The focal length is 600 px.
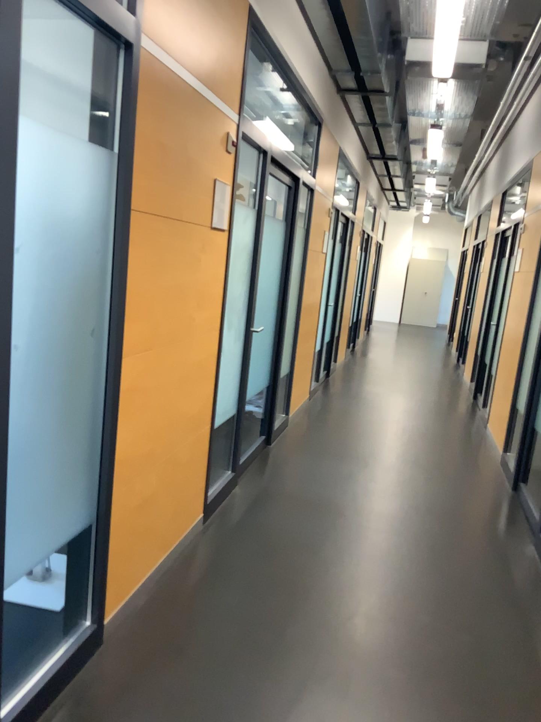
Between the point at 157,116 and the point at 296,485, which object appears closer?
the point at 157,116

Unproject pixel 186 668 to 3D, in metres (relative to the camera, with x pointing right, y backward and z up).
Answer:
(-0.30, -2.12, -1.10)

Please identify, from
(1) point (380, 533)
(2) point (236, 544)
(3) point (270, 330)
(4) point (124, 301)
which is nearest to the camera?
(4) point (124, 301)

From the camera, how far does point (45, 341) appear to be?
5.29 ft

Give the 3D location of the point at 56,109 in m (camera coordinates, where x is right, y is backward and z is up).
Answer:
(-0.57, -1.57, 0.66)

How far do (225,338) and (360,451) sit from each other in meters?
1.89

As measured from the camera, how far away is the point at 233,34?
2709mm

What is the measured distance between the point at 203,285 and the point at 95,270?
0.89m

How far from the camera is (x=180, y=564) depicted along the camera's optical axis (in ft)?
9.22

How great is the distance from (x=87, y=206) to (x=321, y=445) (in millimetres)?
3316

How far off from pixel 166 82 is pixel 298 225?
8.95 feet

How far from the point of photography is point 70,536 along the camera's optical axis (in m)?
1.93

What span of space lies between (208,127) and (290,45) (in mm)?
1373

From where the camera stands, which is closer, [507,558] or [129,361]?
[129,361]

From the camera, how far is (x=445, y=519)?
365cm

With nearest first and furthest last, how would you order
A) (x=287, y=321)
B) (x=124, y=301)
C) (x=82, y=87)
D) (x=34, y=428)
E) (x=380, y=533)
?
(x=34, y=428) → (x=82, y=87) → (x=124, y=301) → (x=380, y=533) → (x=287, y=321)

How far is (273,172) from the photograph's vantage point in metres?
4.00

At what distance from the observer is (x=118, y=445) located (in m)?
2.13

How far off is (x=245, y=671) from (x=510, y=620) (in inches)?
49.7

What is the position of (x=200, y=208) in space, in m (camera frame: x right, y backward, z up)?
(-0.31, -2.57, 0.65)

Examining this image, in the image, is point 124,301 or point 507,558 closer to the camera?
point 124,301

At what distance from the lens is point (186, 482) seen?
113 inches

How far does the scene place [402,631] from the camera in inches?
97.0
